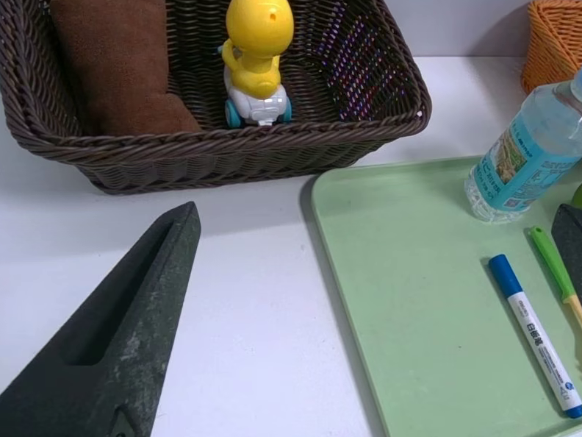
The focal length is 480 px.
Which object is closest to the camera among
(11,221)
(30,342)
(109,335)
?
(109,335)

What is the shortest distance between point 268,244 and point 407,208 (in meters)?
0.138

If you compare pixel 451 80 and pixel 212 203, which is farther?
pixel 451 80

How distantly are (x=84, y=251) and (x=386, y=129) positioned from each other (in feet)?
0.812

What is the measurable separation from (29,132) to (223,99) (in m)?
0.196

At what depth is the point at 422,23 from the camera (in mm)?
532

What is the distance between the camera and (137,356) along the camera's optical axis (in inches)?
3.28

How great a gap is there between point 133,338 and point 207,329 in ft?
0.929

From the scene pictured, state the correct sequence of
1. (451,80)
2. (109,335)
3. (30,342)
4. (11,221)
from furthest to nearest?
(451,80) > (11,221) > (30,342) > (109,335)

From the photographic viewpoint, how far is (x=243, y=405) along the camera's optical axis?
1.085ft

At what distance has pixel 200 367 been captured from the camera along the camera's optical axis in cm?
34.1

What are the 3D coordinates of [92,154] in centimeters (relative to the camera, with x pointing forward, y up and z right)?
(30.1, 3.9, -12.0)

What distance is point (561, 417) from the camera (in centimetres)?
35.7

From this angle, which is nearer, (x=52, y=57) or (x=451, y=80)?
(x=52, y=57)

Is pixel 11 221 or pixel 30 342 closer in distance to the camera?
pixel 30 342

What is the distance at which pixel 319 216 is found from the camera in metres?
0.409

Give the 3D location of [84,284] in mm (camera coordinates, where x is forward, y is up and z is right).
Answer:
(361, -49, -151)

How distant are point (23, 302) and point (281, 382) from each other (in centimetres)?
19.0

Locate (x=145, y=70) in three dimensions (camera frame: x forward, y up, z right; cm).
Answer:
(36.9, 11.1, -10.8)

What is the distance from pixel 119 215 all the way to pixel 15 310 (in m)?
0.099

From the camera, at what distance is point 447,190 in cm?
46.2

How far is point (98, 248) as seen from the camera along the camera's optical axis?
14.87 inches

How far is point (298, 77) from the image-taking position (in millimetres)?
498
